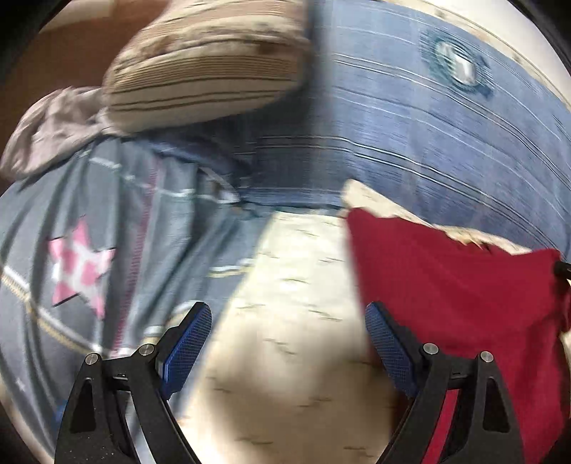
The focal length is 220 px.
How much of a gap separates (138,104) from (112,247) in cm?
18.4

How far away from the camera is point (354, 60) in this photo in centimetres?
26.9

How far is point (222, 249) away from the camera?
0.26 metres

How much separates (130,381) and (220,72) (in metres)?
0.25

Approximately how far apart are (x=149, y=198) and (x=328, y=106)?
0.29 meters

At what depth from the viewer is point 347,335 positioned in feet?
0.52

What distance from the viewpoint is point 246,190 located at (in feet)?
1.21

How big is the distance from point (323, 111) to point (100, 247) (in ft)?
1.16

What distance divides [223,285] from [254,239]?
0.07 metres

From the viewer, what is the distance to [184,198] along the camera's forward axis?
0.872 ft

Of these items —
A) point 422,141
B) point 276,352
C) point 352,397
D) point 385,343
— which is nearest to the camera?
point 385,343

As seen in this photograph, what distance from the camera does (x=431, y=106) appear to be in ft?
0.84

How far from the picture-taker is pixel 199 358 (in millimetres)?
150

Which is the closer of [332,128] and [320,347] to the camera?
[320,347]

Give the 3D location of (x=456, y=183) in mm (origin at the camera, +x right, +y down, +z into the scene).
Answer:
(280, -84, 275)

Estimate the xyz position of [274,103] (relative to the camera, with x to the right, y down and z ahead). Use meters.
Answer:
(-0.019, -0.216, 0.326)

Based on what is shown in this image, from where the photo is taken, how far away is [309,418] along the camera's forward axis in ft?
0.35

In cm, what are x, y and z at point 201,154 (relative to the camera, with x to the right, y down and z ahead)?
(-12.5, -11.7, 29.8)

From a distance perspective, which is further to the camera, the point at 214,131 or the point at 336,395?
the point at 214,131

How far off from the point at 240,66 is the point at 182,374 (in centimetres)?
24.4

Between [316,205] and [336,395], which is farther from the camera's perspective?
[316,205]

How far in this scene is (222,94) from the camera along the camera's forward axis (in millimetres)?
209

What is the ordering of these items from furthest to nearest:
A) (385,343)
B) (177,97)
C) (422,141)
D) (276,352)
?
(422,141) → (177,97) → (276,352) → (385,343)
